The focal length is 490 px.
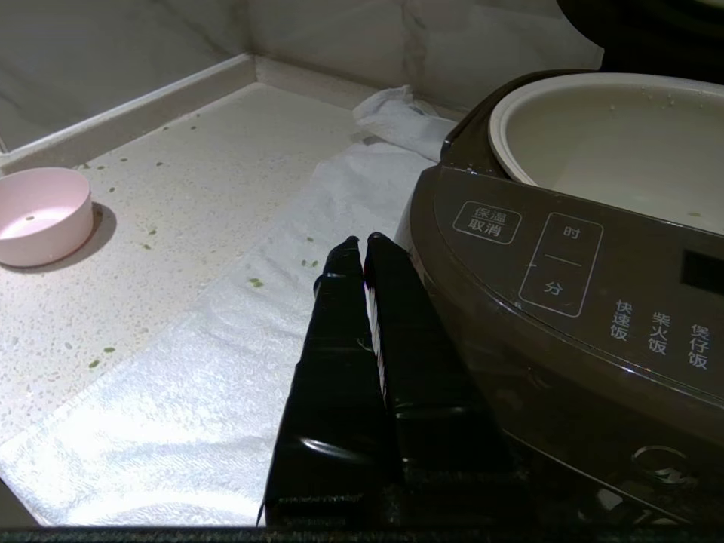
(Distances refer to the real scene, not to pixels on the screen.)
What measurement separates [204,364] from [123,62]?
1.479 ft

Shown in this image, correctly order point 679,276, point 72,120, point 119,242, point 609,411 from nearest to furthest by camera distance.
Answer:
point 609,411 → point 679,276 → point 119,242 → point 72,120

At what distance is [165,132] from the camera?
657mm

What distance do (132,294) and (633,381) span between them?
41.1cm

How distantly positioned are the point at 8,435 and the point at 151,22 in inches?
20.83

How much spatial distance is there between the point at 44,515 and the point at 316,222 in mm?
336

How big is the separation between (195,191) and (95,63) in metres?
0.209

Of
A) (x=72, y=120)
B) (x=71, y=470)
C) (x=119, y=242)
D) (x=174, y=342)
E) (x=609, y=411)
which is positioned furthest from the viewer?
(x=72, y=120)

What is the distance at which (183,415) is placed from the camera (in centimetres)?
34.2

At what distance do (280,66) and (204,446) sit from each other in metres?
0.617

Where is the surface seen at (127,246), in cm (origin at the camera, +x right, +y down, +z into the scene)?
(-24.0, -2.6, 48.0)

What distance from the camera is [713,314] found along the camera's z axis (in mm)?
157

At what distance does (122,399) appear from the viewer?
1.158ft

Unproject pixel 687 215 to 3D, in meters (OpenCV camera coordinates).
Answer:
(0.247, -0.043, 0.385)

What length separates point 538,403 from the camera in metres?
0.158

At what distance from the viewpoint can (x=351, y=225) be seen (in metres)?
0.506

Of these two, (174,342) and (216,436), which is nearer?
(216,436)

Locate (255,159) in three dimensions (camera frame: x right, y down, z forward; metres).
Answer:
(-0.137, -0.142, 0.609)

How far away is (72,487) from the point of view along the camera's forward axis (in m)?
0.306

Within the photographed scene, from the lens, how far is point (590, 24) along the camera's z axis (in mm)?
378

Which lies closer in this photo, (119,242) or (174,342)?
(174,342)

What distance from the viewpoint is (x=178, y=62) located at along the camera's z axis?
671 millimetres

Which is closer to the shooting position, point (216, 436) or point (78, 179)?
point (216, 436)
